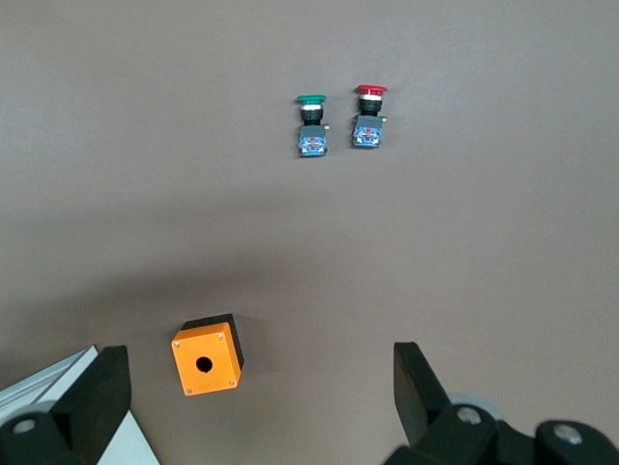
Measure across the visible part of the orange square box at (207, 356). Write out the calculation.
Physical size: about 8.3 cm
Endpoints: (176, 362), (239, 350)
Size in pixels = sqrt((239 - 176)^2 + (362 - 350)^2) = 64 px
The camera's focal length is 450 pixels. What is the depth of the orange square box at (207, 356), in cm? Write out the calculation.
Distance = focal length * physical size / size in pixels = 450 * 8.3 / 64 = 58.4 cm
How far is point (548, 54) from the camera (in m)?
0.570
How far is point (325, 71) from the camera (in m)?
0.588
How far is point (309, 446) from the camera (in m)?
0.660
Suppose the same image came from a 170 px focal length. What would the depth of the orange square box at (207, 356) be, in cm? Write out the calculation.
Distance = focal length * physical size / size in pixels = 170 * 8.3 / 64 = 22.0 cm
